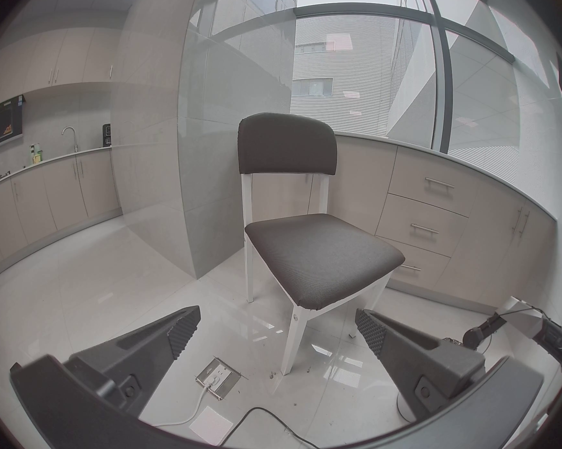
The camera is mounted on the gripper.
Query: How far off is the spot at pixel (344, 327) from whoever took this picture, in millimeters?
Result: 657 millimeters, roughly.
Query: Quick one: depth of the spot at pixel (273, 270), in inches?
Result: 14.4 inches from the camera.
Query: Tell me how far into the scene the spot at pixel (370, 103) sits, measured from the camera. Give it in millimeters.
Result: Its depth is about 978 millimeters.
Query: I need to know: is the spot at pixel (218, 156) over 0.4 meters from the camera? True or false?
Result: True.
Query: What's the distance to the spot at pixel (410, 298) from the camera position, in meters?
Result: Roughly 0.815 meters.
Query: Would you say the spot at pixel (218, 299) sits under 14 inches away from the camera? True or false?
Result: False.
